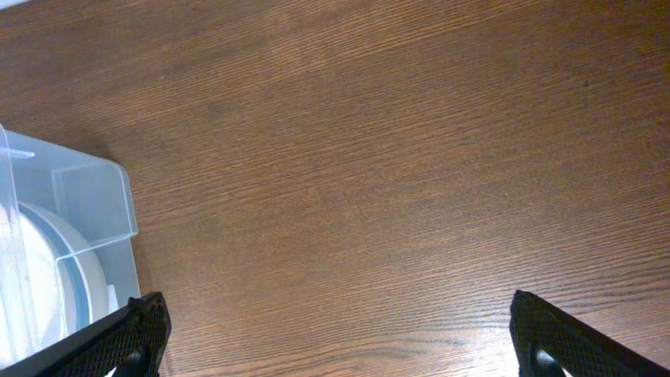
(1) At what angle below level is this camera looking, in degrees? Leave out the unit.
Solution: 86
